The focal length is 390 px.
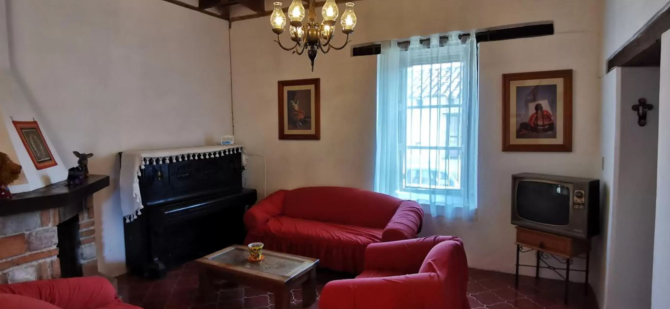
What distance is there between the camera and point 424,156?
156 inches

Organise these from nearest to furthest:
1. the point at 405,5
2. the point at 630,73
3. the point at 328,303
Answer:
the point at 328,303 < the point at 630,73 < the point at 405,5

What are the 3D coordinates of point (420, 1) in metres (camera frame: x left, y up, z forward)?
(-0.86, 1.54, 3.95)

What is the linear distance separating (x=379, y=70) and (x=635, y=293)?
2.81m

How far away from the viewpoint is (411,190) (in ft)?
13.4

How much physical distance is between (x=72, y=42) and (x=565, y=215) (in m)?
4.37

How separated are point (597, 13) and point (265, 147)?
3.65 meters

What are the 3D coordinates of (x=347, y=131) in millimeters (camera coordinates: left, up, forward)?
(-137, 266, 4428)

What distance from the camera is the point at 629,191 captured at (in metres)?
2.70

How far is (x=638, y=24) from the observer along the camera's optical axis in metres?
2.24

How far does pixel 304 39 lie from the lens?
8.75 ft

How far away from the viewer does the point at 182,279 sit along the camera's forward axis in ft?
11.9

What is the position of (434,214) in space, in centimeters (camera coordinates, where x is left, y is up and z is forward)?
(-100, -60, 393)

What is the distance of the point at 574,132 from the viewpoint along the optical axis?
11.3 feet

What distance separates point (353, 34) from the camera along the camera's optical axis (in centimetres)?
427

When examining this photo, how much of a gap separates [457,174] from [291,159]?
1983mm

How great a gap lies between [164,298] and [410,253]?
208 centimetres

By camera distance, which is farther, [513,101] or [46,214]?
[513,101]

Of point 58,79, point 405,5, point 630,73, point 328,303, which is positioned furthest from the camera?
point 405,5

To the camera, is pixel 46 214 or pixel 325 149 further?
pixel 325 149

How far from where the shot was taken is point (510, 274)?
147 inches

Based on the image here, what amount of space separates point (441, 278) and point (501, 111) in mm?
2125

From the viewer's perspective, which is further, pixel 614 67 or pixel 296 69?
pixel 296 69
